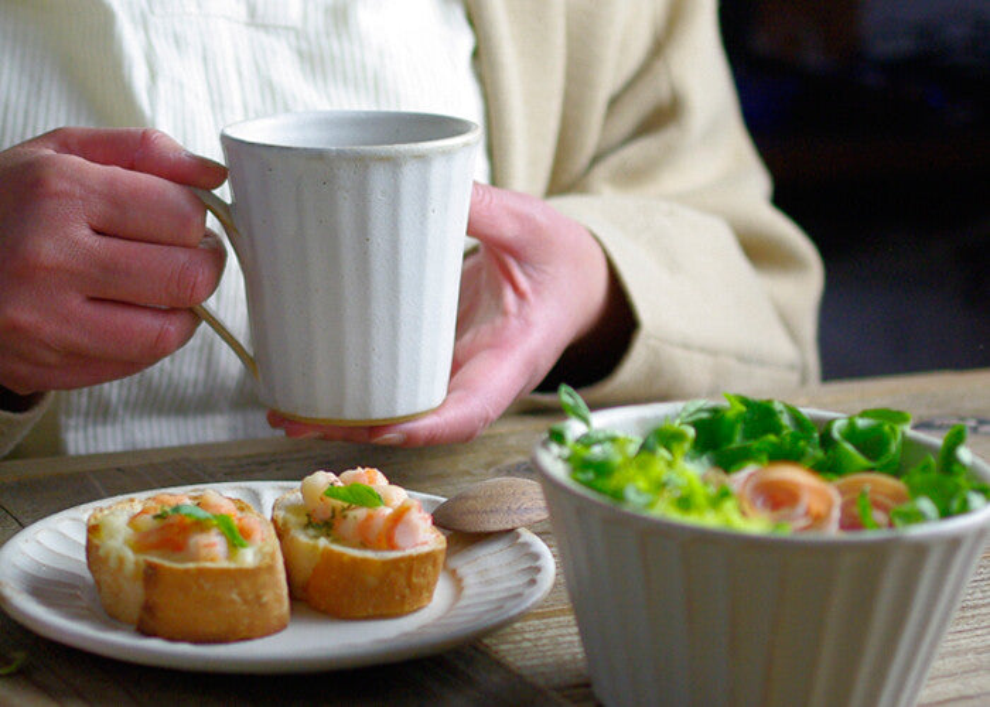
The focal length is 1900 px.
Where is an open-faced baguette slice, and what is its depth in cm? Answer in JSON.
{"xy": [187, 581], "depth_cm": 56.0}
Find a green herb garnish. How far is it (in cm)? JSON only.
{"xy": [208, 519], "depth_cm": 58.0}
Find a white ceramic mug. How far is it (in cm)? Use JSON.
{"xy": [350, 258], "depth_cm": 63.8}
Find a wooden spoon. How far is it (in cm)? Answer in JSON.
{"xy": [492, 506], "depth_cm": 65.1}
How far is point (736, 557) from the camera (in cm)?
49.6
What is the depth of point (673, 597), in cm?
51.0
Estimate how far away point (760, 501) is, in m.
0.520
